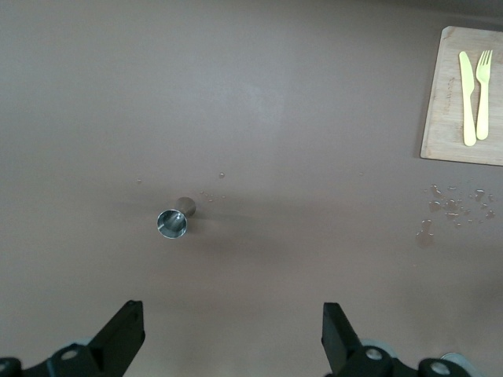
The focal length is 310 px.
the metal jigger at column 174, row 222 depth along approach from the gripper tips (cm) ... 34.7
the metal jigger at column 174, row 222 left or right of hand ... left
